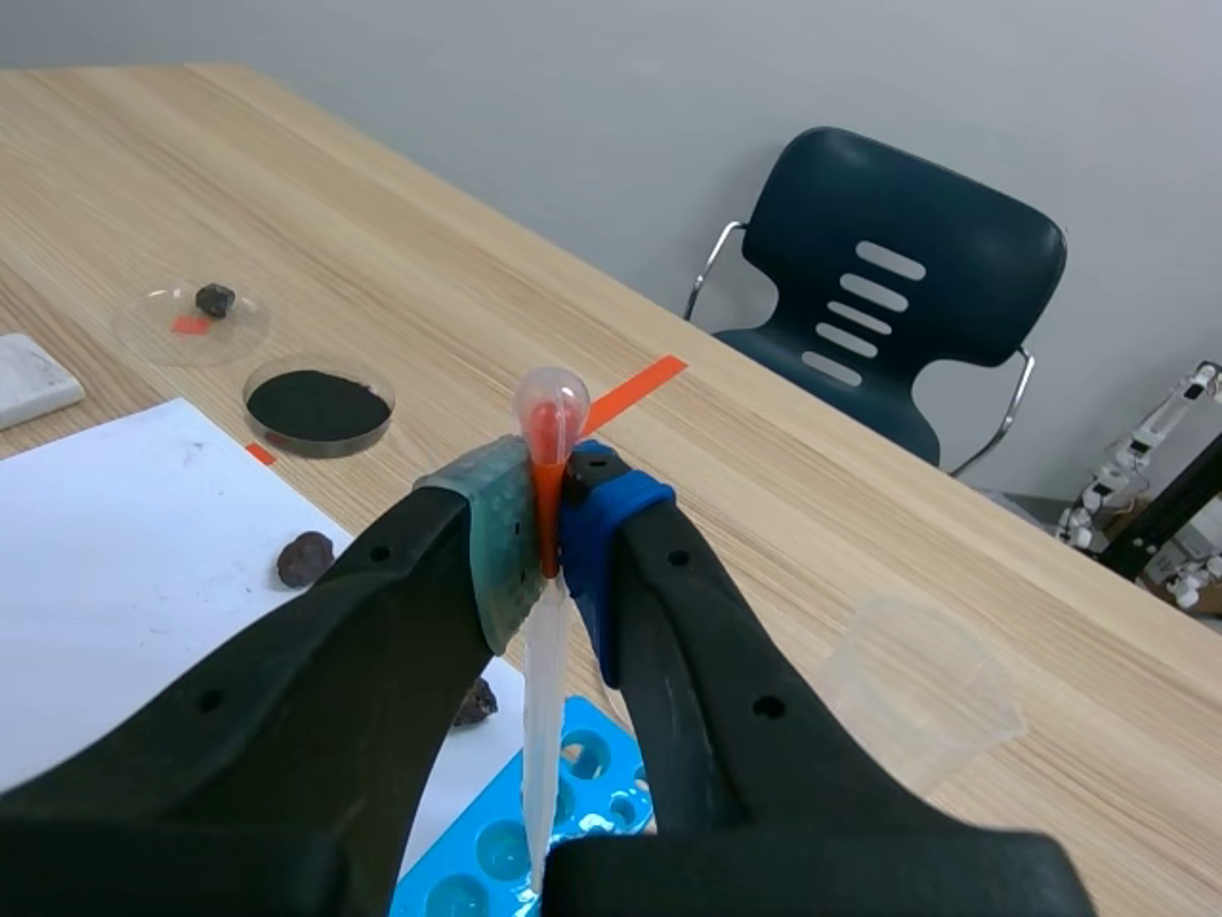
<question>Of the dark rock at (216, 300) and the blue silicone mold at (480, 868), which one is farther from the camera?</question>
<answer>dark rock</answer>
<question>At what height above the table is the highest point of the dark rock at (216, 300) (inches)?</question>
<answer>0.7</answer>
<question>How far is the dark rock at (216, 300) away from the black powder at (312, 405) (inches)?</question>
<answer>4.6</answer>
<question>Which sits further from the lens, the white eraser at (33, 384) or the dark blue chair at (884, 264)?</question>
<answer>dark blue chair</answer>
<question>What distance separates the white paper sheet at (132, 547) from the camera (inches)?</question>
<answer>14.4</answer>
